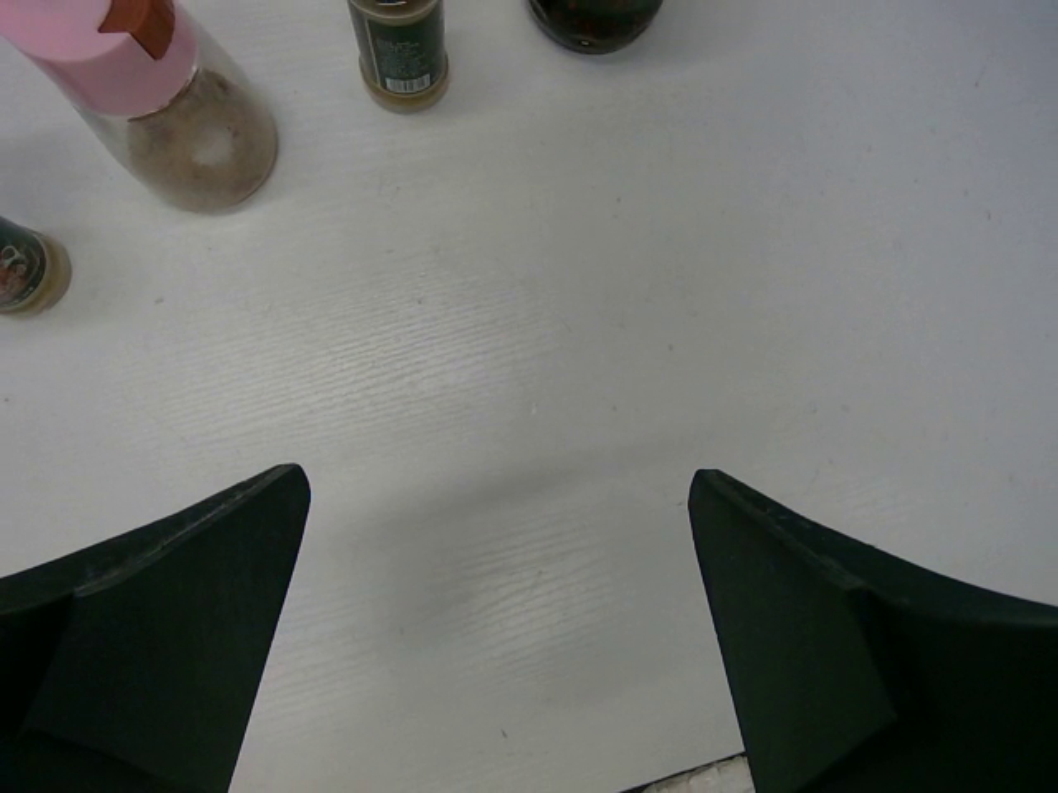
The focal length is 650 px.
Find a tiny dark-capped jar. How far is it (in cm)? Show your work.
Position in the image: (35, 263)
Edges: (35, 232), (35, 313)
Size in the image = 313 − 232 = 81 px
Physical size ≈ 3.3 cm
Distance = focal length × physical size / size in the image = 650 × 3.3 / 81 = 26.5 cm
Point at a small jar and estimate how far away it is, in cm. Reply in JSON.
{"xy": [399, 32], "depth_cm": 23.5}
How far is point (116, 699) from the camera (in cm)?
8.1
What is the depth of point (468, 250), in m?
0.294
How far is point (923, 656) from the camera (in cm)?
6.4
